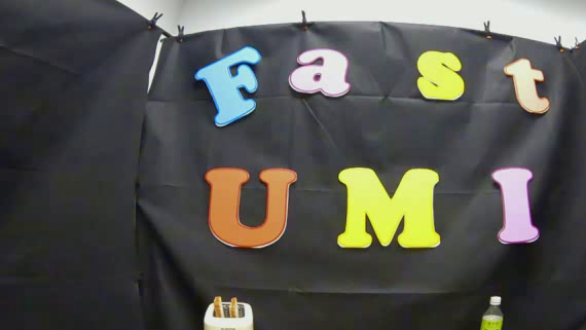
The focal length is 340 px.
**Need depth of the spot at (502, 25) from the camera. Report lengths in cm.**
114.1 centimeters

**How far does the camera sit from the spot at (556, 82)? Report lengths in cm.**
100.2 centimeters

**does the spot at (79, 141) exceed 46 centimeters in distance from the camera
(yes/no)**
yes

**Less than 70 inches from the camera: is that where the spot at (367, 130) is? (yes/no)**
yes

